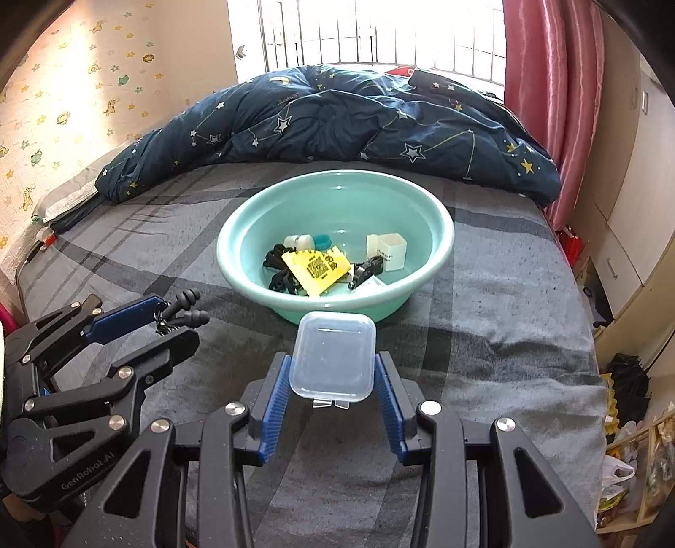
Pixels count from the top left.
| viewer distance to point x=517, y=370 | 22 centimetres |
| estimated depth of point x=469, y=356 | 25 centimetres |
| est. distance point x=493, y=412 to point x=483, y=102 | 71 centimetres |
